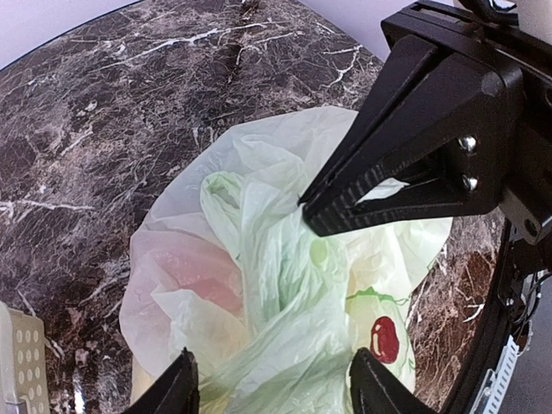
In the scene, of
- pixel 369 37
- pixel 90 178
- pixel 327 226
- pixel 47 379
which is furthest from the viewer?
pixel 369 37

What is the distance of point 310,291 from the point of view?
10.5cm

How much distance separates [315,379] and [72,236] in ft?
0.77

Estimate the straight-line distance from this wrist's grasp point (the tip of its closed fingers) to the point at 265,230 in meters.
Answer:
0.05

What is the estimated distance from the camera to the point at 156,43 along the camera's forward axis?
34.1 cm

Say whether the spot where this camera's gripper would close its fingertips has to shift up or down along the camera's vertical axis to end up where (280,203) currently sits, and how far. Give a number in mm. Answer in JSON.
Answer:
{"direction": "up", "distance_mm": 56}

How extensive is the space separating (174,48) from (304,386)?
1.315 feet

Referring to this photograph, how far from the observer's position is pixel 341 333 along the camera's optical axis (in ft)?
0.33

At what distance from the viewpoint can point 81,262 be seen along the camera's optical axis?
219 millimetres

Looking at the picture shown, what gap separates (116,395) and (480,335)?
42.6 centimetres

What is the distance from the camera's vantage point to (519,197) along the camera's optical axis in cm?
8.1

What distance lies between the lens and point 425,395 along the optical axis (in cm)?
25.1

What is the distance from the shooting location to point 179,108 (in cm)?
30.9

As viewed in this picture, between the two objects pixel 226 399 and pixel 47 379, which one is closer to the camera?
pixel 226 399

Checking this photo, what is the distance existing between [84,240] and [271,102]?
26.0 centimetres

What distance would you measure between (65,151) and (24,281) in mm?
136

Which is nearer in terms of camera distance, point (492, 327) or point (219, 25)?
point (492, 327)

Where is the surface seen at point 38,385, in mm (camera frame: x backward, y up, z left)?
(-149, -135, 175)

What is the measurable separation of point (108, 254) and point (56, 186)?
9.0 centimetres

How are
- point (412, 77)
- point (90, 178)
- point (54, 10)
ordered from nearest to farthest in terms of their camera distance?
1. point (412, 77)
2. point (90, 178)
3. point (54, 10)

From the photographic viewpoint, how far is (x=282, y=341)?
0.312 ft

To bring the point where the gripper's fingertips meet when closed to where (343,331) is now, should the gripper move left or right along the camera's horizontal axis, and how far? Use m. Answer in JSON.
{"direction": "right", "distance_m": 0.026}

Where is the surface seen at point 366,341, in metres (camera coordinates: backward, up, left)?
(-0.116, -0.058, -0.043)

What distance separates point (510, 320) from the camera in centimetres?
32.2

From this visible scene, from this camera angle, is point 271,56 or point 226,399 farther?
point 271,56

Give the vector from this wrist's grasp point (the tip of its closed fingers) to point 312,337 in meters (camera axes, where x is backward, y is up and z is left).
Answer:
(-0.005, 0.008, -0.013)

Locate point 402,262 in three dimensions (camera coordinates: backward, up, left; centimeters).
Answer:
(-14.0, -2.8, -6.9)
